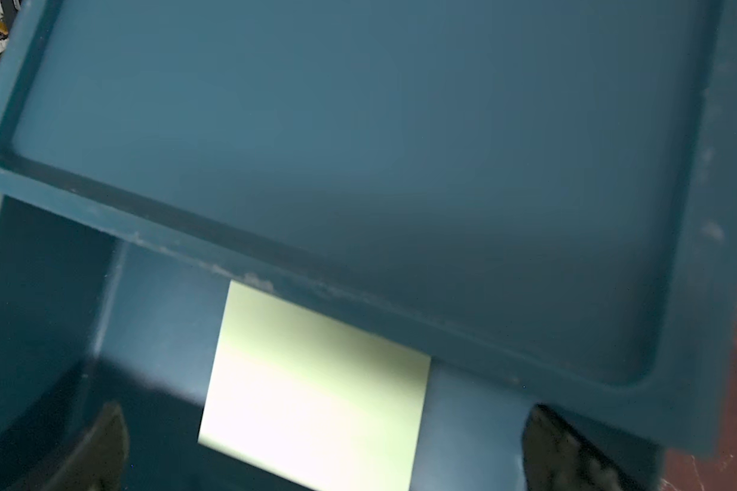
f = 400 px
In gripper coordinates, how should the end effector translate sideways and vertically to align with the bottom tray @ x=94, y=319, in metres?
left 0.099 m and down 0.035 m

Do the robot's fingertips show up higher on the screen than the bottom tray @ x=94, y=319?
no

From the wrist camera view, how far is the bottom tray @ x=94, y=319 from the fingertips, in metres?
0.127 m

